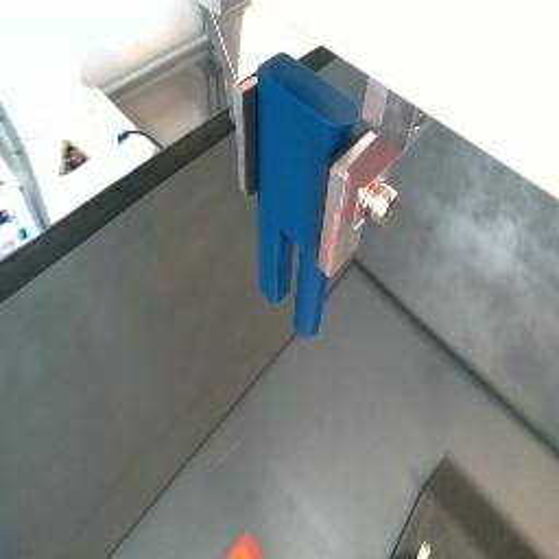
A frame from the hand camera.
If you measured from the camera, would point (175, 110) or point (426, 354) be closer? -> Point (426, 354)
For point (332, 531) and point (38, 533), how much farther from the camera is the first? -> About 6.4 cm
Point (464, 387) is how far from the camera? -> About 45.0 cm
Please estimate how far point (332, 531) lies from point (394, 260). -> About 28.4 cm
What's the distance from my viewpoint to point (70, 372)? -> About 31.0 cm
